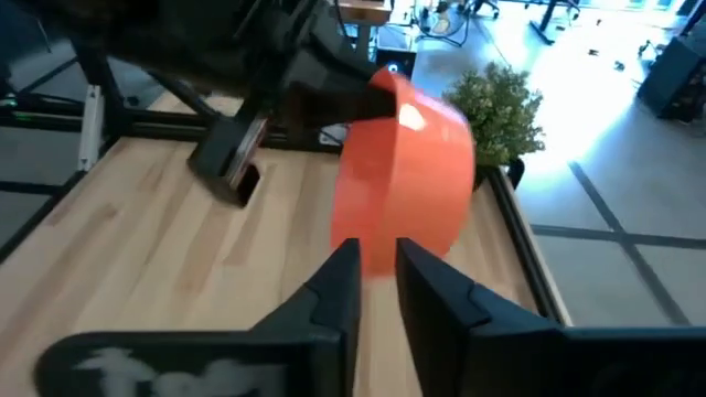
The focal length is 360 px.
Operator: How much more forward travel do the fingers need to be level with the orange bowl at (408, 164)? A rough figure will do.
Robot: 3 inches
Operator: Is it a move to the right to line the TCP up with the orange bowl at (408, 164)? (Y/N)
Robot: Y
